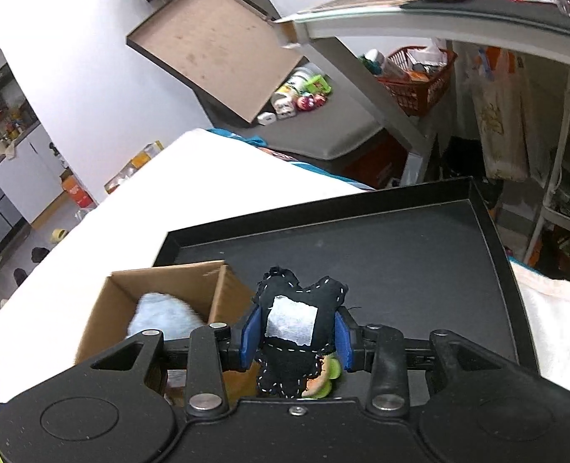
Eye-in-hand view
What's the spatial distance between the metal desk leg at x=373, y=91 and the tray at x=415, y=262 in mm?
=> Around 311 millimetres.
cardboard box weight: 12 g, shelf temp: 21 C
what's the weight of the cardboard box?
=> The cardboard box weighs 12 g.
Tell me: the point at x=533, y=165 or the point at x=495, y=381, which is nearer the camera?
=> The point at x=495, y=381.
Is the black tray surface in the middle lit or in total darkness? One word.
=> Lit
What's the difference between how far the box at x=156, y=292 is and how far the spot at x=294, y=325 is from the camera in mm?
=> Around 173 millimetres.
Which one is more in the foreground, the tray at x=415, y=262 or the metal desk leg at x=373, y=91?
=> The tray.
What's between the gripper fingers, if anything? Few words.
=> A black patterned item with a white label
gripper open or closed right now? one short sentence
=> The gripper is partly open, with a gap between its blue-tipped fingers.
